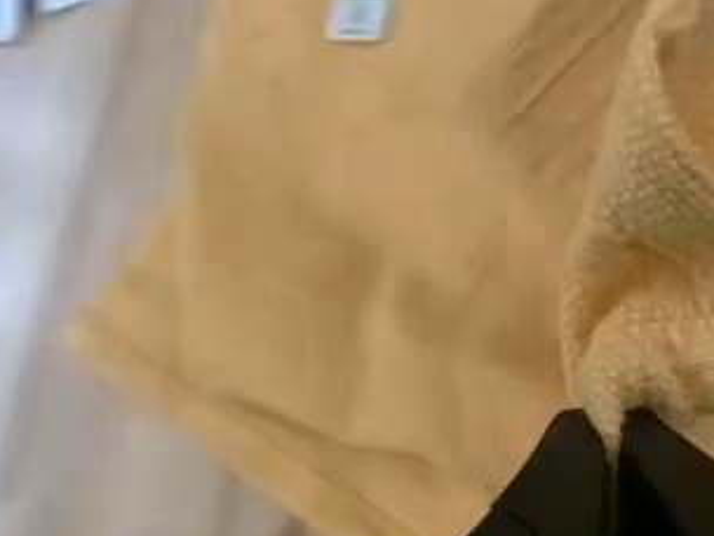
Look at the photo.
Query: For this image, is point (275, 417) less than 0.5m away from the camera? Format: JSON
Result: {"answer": true}
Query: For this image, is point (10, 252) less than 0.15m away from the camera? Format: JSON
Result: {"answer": false}
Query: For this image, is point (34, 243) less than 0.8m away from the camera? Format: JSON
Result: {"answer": true}
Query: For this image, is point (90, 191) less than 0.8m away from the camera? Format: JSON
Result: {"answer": true}
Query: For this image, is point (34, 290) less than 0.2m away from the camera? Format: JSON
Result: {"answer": false}
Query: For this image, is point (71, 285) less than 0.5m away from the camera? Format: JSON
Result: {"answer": true}
